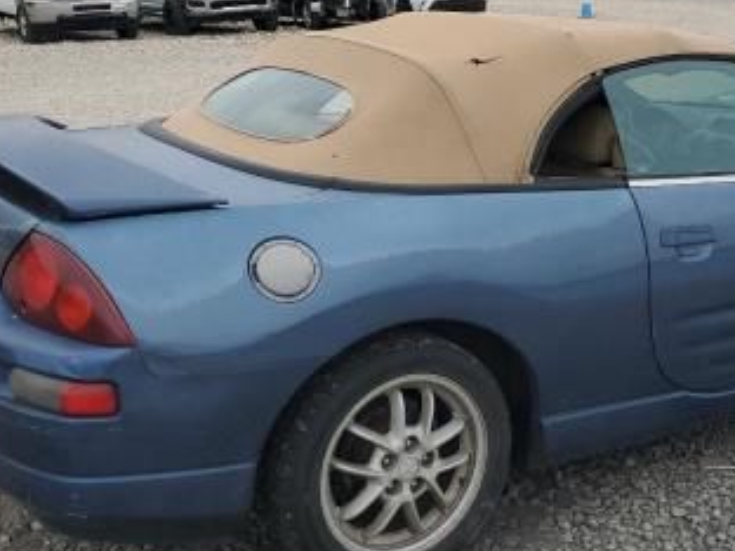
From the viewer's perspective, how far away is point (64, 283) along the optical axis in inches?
111

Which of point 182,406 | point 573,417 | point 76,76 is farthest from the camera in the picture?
point 76,76

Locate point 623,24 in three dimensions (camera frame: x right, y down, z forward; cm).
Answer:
(84, -82, 378)

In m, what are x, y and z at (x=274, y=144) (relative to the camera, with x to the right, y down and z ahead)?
(-0.26, -0.38, 3.42)

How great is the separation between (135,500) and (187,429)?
0.71 feet

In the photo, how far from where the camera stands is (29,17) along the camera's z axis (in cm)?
2016

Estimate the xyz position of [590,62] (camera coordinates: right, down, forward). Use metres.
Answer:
(0.66, -0.63, 3.44)

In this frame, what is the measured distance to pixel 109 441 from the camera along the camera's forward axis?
2.78m

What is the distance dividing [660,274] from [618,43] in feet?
2.48

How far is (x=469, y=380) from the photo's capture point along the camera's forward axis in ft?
10.1

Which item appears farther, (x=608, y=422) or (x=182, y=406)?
(x=608, y=422)

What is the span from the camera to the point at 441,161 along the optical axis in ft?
10.4

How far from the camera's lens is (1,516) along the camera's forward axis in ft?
12.0

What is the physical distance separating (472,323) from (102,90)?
11682mm

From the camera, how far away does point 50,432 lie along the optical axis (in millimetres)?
2795

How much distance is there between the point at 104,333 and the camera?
276 centimetres

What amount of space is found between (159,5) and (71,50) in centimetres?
447

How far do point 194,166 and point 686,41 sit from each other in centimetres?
158

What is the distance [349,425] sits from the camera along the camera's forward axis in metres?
3.01

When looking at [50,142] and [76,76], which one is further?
[76,76]

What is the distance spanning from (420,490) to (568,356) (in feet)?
1.79

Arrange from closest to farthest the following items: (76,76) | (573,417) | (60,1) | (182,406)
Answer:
(182,406) → (573,417) → (76,76) → (60,1)

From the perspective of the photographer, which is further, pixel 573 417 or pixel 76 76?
pixel 76 76
